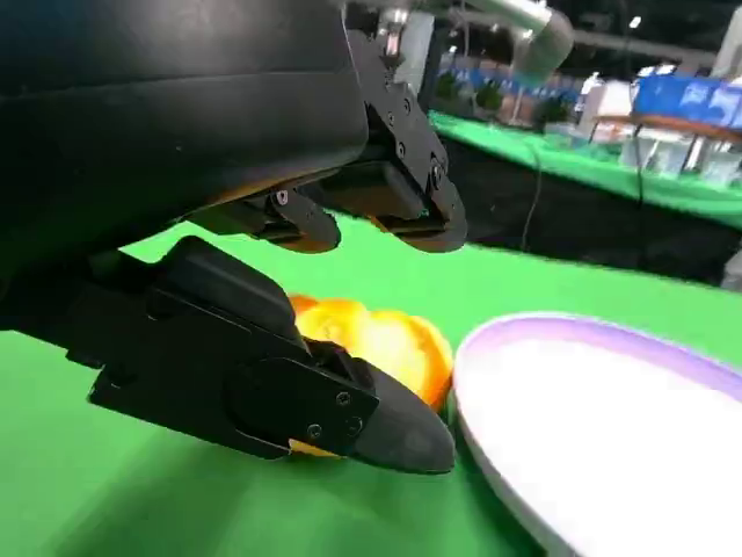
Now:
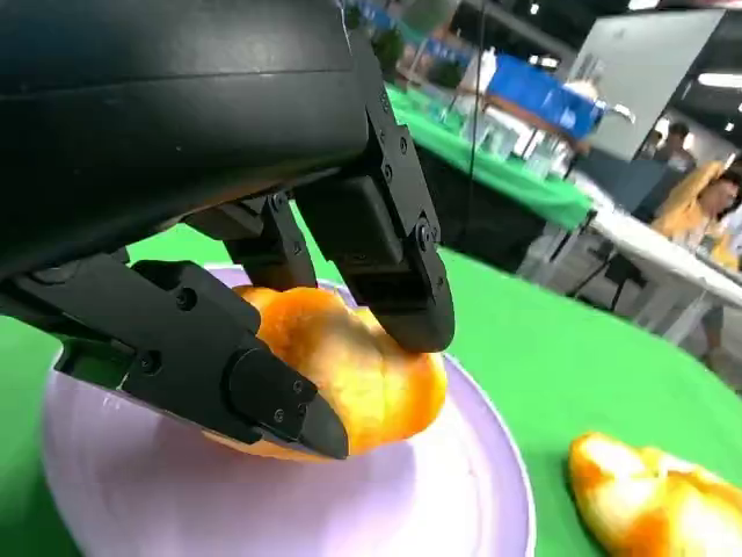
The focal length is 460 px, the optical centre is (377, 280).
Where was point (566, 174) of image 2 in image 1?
out of view
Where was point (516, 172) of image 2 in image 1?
[694, 185]
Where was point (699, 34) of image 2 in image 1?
out of view
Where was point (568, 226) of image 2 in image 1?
out of view
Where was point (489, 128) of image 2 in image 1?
[654, 147]
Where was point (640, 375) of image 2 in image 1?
out of view
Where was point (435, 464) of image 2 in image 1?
out of view
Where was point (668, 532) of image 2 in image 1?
out of view
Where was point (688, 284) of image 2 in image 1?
out of view
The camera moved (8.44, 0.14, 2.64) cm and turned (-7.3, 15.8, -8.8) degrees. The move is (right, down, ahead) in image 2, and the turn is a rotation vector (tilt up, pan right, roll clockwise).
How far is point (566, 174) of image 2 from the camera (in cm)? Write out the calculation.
Match in image 1: out of view, so can't triangulate
Depth by eye ≈ 101.9 cm
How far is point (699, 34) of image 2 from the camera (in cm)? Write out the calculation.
Match in image 1: out of view, so can't triangulate
Depth by eye ≈ 103.4 cm
